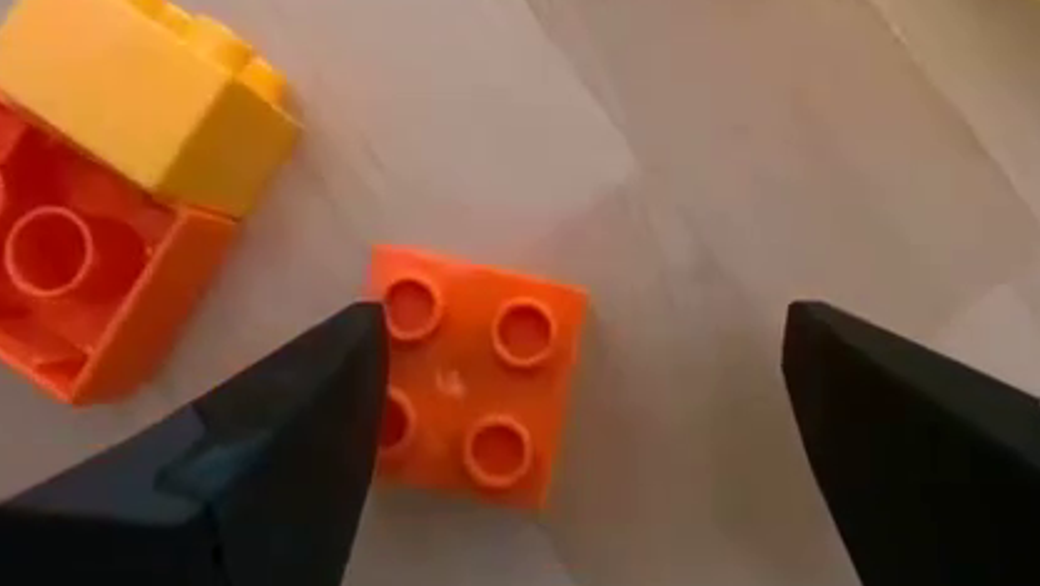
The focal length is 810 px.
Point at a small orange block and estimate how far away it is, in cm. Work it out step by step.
Pixel: (480, 322)
Endpoints: (438, 488), (482, 268)
Apparent span = sqrt((482 - 438)**2 + (488 - 268)**2) = 224 px
True span ~ 3.3 cm
Distance = focal length * true span / apparent span = 810 * 3.3 / 224 = 11.9 cm
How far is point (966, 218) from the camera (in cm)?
13.1
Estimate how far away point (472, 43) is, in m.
0.14
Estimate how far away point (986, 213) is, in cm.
13.1
